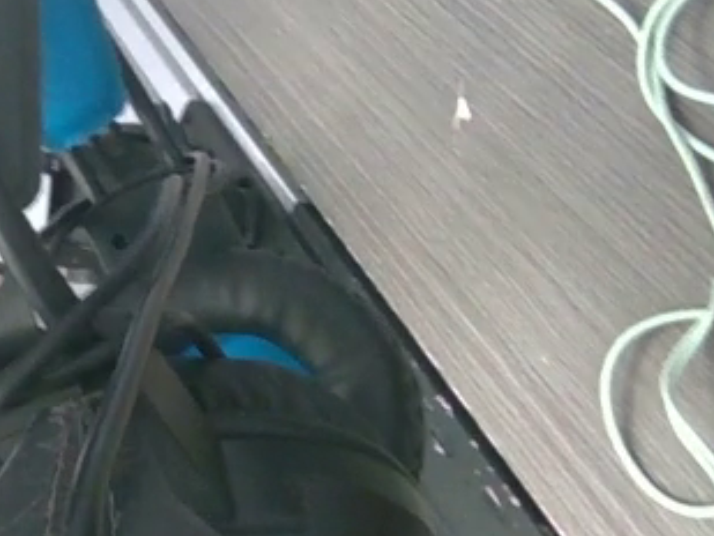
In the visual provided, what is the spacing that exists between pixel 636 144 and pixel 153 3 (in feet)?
1.36

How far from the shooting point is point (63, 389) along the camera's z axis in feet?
0.58

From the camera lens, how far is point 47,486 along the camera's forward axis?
102mm

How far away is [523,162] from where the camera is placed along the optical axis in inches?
19.40

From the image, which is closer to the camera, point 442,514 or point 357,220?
point 442,514

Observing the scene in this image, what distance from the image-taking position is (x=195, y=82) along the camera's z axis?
0.69 metres

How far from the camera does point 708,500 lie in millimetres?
419

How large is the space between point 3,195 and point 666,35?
1.123 feet

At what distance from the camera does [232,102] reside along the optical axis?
2.160 feet

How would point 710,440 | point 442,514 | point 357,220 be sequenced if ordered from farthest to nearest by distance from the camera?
point 357,220 > point 442,514 > point 710,440

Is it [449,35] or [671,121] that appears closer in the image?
[671,121]

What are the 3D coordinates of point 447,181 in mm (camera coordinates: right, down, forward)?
(41, -43, 523)

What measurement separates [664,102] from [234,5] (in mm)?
319

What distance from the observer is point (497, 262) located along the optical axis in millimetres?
498

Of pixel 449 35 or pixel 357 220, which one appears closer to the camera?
pixel 449 35

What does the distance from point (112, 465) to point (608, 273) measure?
0.37 meters

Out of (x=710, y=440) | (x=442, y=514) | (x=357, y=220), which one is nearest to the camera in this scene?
(x=710, y=440)

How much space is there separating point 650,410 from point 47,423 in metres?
0.35

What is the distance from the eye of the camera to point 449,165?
0.52 meters

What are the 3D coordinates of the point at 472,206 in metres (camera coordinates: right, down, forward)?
(0.052, -0.029, 0.511)

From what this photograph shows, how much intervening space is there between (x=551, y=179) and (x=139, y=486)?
39.6 cm

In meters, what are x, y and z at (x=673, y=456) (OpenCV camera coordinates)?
(0.119, 0.074, 0.430)

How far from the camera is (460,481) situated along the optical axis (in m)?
0.50
